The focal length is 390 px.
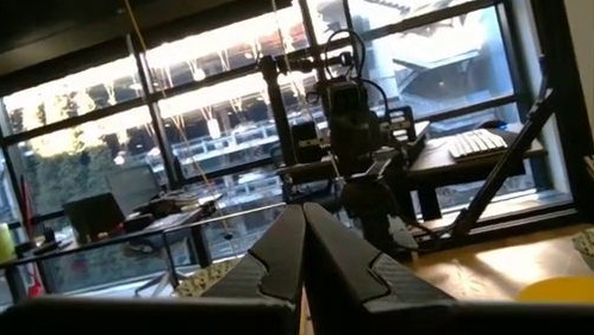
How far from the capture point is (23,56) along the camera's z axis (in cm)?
317.1

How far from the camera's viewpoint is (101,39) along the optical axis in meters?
3.154

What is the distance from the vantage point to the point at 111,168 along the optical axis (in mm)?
3406

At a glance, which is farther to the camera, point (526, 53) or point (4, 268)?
point (526, 53)

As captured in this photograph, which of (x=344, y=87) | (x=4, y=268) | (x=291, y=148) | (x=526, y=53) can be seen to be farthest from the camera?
(x=526, y=53)

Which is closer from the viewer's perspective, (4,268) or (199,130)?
(4,268)

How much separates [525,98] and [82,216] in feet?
11.252

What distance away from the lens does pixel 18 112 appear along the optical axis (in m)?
3.361

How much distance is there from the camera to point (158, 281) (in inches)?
130.63

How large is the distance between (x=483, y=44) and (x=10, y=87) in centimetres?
423.6

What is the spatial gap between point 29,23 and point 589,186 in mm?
3967

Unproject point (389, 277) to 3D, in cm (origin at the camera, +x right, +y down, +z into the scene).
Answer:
(1.5, 1.8, 6.5)

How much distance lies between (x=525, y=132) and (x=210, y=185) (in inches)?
117.00

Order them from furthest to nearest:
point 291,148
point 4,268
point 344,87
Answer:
point 4,268
point 291,148
point 344,87

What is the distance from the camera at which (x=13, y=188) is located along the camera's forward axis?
11.129 feet

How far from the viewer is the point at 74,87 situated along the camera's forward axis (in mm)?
3327

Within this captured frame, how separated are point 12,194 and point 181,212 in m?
2.247

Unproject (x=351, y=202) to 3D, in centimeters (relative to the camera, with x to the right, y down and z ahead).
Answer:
(10.0, 6.3, 72.8)

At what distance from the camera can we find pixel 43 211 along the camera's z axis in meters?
3.431

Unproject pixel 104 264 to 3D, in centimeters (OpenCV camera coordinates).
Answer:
(-175.0, 87.5, 338.4)

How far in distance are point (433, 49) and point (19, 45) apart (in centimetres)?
362.1

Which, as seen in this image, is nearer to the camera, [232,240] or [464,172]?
[464,172]

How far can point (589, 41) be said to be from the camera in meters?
2.499
